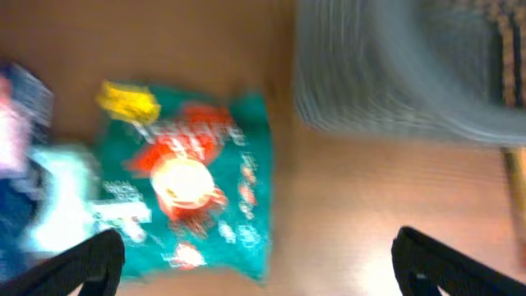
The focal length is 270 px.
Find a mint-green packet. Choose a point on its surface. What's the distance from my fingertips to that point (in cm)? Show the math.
Where the fingertips would meet: pixel (261, 243), depth ~ 9.5 cm
Mint-green packet: pixel (216, 238), depth ~ 30.0 cm
Forward = object depth - fingertip depth = 30.0 - 9.5 = 20.5 cm
Right of the fingertips ~ -5.2 cm
Down from the fingertips ~ 6.7 cm
Total distance = sqrt(forward**2 + right**2 + down**2) = sqrt(20.5**2 + (-5.2)**2 + 6.7**2) = 22.2 cm
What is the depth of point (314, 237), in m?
0.39
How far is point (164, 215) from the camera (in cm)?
29.5
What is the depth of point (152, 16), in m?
0.37
